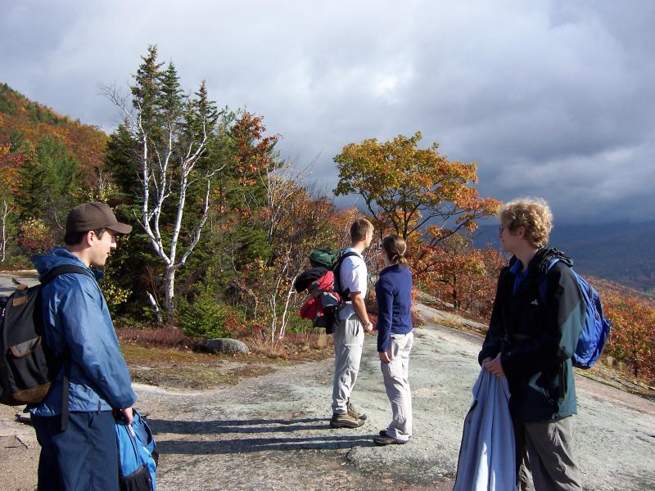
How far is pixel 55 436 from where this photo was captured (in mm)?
2176

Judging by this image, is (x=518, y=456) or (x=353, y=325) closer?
(x=518, y=456)

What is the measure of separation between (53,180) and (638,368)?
40867 millimetres

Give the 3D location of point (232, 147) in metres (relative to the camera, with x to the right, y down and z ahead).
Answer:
(-4.62, -4.78, 24.25)

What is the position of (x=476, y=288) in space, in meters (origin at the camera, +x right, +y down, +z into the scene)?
(8.30, 2.40, 27.73)

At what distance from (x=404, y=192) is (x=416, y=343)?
8.23 m

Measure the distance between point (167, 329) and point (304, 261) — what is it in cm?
452

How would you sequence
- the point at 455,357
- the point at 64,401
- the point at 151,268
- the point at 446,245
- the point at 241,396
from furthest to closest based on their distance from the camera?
the point at 446,245 → the point at 151,268 → the point at 455,357 → the point at 241,396 → the point at 64,401

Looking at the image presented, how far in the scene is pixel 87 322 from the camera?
86.3 inches

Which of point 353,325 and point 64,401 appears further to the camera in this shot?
point 353,325

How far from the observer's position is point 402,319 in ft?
13.9

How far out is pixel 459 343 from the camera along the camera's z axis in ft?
45.1

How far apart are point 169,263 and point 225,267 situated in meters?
1.78

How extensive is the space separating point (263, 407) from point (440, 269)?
13566mm

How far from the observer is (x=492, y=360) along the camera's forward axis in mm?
2756

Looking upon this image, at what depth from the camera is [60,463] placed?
85.0 inches

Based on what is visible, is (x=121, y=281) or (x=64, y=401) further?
(x=121, y=281)

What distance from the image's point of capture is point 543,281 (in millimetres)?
2527

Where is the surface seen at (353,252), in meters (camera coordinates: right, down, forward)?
(0.23, 0.06, 4.52)

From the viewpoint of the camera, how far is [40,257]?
233cm

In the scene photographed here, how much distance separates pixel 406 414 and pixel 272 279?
358 inches

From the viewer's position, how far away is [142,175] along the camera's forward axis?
17.2 metres

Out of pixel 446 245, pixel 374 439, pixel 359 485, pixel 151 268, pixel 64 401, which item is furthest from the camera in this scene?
pixel 446 245
